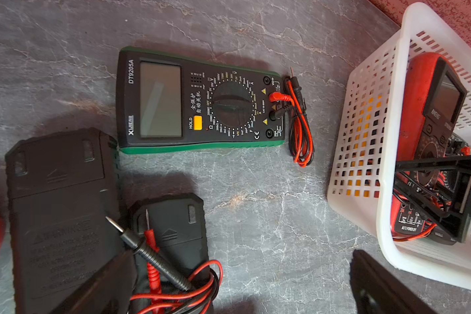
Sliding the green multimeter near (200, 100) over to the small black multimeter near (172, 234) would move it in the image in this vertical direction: down.
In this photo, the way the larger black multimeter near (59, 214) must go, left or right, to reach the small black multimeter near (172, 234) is right.
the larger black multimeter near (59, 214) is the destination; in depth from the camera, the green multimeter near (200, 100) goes closer
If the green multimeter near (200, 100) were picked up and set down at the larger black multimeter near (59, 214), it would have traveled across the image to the left.
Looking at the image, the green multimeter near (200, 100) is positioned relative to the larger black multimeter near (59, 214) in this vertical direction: up.
